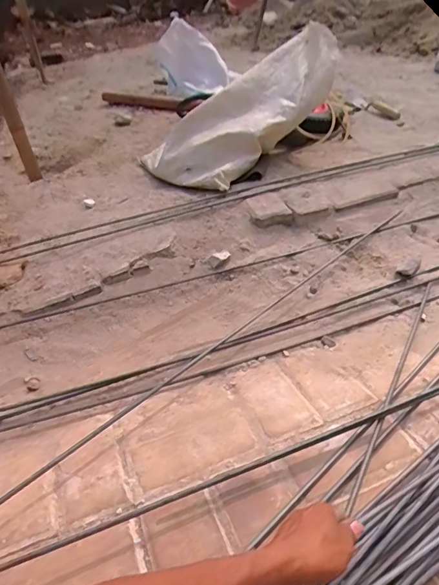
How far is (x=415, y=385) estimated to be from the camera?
75.7cm

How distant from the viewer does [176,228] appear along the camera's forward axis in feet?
3.774

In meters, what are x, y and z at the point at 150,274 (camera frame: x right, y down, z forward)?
(-0.164, -0.042, 1.058)

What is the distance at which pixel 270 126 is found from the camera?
130.3 centimetres

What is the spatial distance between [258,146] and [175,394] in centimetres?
80.7

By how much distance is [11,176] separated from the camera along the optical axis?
174.0 centimetres

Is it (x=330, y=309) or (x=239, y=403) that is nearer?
(x=239, y=403)

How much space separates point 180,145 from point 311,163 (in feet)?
1.325

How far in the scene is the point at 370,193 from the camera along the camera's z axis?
124.8 centimetres

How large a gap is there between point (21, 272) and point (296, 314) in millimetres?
647

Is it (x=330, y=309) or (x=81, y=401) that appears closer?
(x=81, y=401)

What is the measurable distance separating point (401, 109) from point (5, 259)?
5.037 feet

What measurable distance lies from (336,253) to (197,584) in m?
0.908

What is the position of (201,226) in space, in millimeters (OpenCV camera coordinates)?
(-47, -174, 1174)

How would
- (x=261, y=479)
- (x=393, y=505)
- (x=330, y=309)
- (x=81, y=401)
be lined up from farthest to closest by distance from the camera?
1. (x=330, y=309)
2. (x=81, y=401)
3. (x=261, y=479)
4. (x=393, y=505)

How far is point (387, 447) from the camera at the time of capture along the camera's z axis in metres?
0.662

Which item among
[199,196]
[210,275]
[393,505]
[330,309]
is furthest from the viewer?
[199,196]

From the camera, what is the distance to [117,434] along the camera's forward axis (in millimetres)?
746

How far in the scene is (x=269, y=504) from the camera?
61.4 centimetres

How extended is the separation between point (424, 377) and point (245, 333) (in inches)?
13.40

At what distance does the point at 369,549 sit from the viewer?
1.722 ft

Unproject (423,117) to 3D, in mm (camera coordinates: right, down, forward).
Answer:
(769, -660, 1686)

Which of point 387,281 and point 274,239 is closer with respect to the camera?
point 387,281
